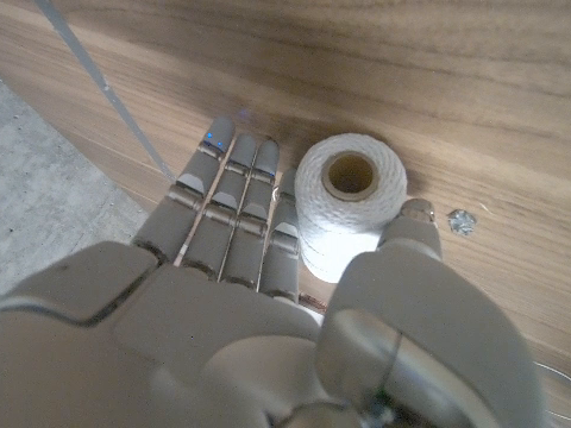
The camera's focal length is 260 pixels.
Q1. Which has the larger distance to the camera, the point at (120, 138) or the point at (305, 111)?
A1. The point at (120, 138)

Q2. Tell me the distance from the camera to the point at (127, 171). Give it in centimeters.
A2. 38.3 cm

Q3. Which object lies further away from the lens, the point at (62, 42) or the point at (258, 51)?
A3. The point at (62, 42)

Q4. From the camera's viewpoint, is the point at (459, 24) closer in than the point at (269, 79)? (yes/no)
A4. Yes

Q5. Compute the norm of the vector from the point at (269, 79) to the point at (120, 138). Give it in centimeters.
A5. 23.4 cm

